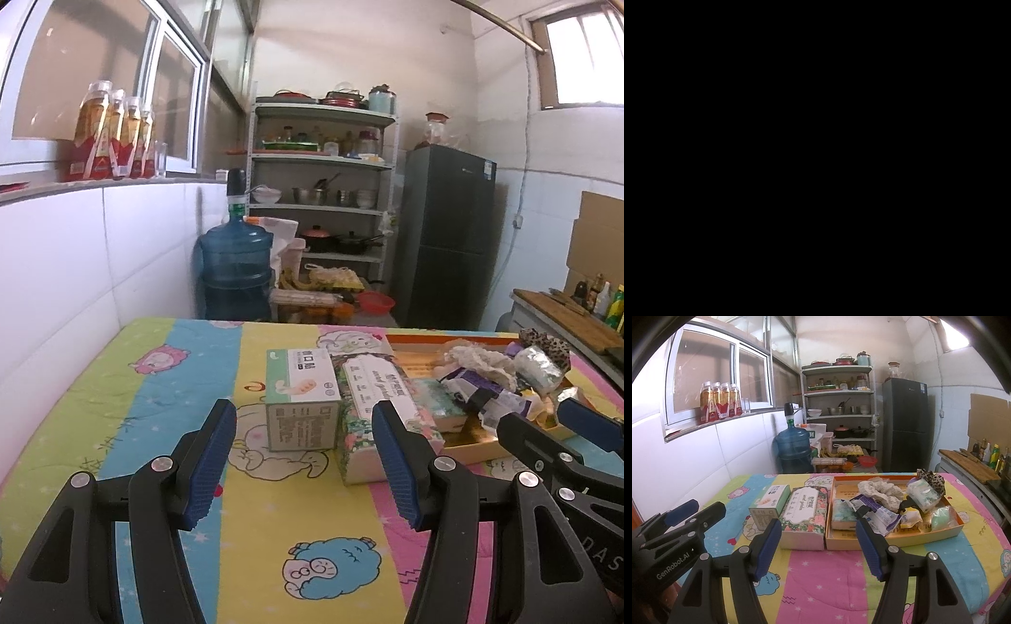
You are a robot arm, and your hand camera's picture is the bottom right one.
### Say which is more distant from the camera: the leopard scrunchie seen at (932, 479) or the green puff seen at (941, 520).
the leopard scrunchie

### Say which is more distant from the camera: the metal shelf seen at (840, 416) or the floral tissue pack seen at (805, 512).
the metal shelf

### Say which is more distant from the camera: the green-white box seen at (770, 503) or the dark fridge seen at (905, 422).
the dark fridge

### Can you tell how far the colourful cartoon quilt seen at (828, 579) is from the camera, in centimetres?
18.9 centimetres

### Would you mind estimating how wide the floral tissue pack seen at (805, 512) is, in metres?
0.082 metres

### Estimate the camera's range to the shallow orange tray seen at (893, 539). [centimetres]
20.8 centimetres

